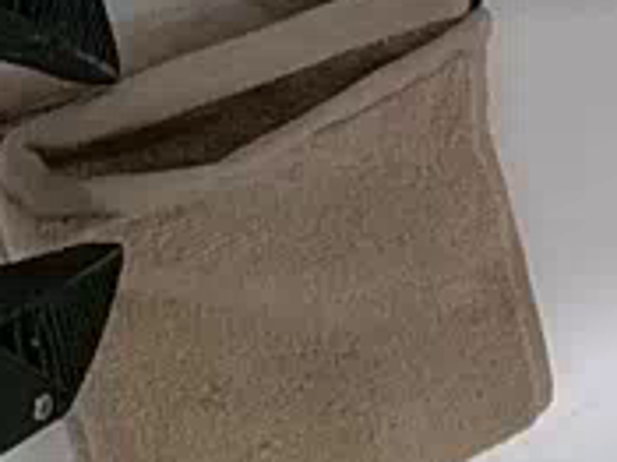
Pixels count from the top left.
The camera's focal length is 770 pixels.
Input: How far would I have to move to get from the spot at pixel (259, 379) to the spot at pixel (449, 174) in a straight line (millimetres)?
Output: 108
Input: distance the spot at pixel (527, 382) and the spot at pixel (185, 273)
I need it in millimetres.
Output: 167
Input: What is the distance between the camera and the spot at pixel (185, 273) (millimetres)?
Output: 272
Input: Report the depth value at the spot at pixel (527, 382). I need it in millimetres.
Output: 345
Input: Tell me the distance from the camera to the spot at pixel (259, 379). I need it in millimetres.
Output: 297
Input: What depth would a depth sensor at the camera report for the spot at pixel (414, 252) (millimetres)?
Output: 311
Input: Quick one: the spot at pixel (587, 8) or the spot at pixel (446, 100), which is farther out from the camera?
Output: spot at pixel (587, 8)
